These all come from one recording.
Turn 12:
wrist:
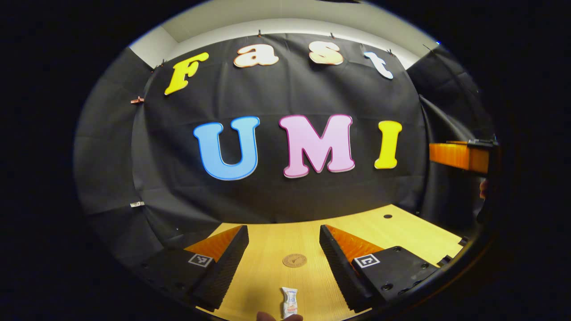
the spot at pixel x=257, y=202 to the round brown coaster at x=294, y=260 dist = 15.4 in.
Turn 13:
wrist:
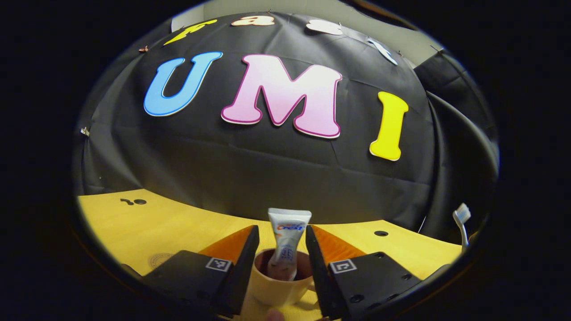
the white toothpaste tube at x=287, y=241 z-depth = 5.6 in.
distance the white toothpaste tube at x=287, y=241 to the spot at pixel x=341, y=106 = 17.9 in.
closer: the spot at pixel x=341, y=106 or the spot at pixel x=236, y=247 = The spot at pixel x=236, y=247.
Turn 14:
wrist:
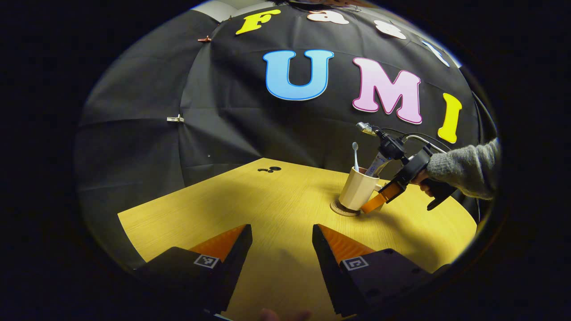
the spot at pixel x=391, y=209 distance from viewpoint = 13.6 in.
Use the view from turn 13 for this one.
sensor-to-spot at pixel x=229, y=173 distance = 16.3 in.
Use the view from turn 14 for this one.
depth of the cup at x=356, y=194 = 12.3 in.
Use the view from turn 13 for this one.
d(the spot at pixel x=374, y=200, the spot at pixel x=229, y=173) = 21.0 in.
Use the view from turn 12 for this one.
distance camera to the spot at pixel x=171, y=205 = 23.4 in.
